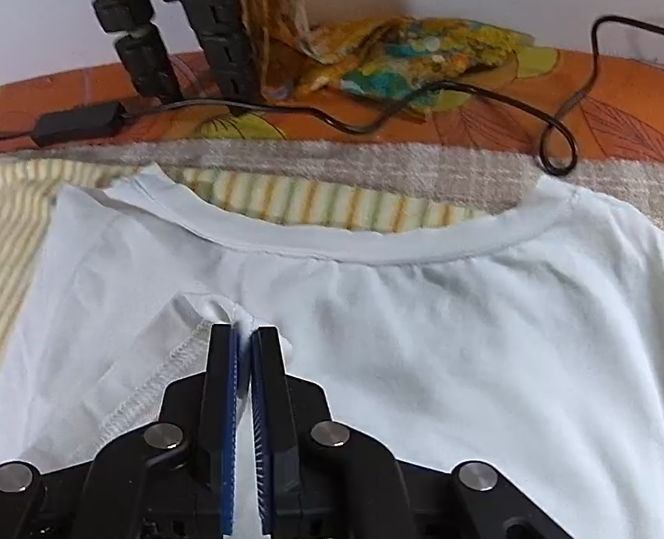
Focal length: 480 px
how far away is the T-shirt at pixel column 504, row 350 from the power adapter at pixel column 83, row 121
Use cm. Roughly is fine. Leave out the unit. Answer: 25
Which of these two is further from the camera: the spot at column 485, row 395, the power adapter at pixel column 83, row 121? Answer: power adapter at pixel column 83, row 121
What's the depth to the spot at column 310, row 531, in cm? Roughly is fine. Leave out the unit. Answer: 7
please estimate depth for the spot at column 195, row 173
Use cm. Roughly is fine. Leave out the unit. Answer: 21
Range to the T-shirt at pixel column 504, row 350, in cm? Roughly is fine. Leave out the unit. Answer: 15
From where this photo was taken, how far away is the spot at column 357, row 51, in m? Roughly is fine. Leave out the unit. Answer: 0.23
